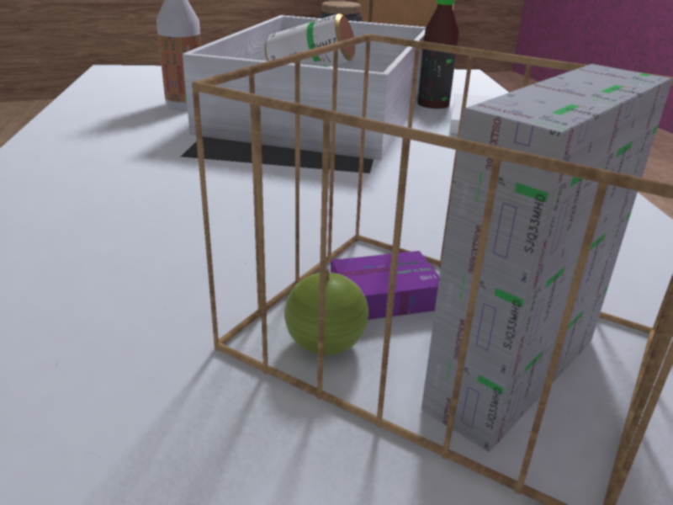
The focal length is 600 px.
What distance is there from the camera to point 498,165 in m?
0.287

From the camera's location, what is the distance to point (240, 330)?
19.36 inches

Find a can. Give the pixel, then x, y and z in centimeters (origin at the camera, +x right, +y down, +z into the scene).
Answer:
(312, 39), at (-3.4, -30.2, 85.1)

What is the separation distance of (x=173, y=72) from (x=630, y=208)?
2.560ft

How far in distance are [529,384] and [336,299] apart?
14.6 cm

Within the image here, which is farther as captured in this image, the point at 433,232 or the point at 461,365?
the point at 433,232

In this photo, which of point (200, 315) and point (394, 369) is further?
point (200, 315)

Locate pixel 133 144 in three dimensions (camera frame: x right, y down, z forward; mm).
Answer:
(-296, -158, 872)

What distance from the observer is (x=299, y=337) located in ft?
1.476

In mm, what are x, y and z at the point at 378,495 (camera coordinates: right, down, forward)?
(25, 147, 362)

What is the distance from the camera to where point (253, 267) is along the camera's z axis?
586mm

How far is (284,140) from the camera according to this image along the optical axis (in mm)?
877

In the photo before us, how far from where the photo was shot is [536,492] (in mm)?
360

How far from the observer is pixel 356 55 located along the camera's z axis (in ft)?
3.872

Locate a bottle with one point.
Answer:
(438, 62)

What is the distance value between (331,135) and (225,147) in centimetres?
37.7

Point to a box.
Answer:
[533, 239]

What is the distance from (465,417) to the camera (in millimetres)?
396

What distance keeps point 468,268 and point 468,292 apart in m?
0.016

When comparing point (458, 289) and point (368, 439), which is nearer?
point (458, 289)
